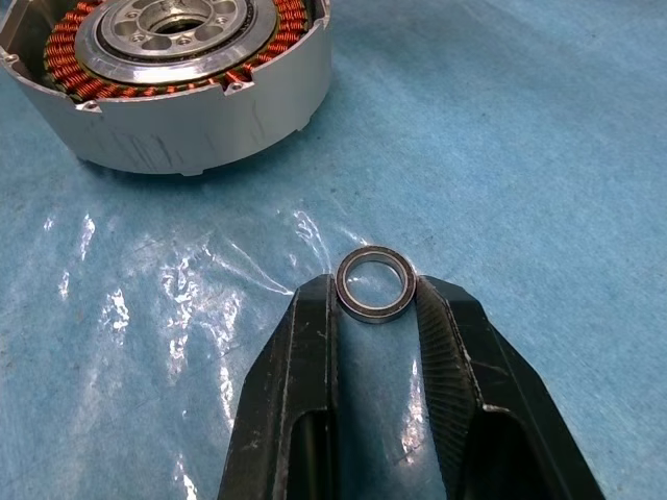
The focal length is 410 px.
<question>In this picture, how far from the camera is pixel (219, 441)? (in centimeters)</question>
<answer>~8.3 centimeters</answer>
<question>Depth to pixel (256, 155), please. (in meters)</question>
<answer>~0.125 meters</answer>
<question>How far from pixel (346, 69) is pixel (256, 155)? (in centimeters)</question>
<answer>~4.9 centimeters</answer>
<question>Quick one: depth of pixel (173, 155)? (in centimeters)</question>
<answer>~11.1 centimeters</answer>
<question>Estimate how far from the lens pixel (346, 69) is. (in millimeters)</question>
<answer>~144 millimeters</answer>
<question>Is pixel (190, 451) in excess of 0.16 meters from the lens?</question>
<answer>no</answer>
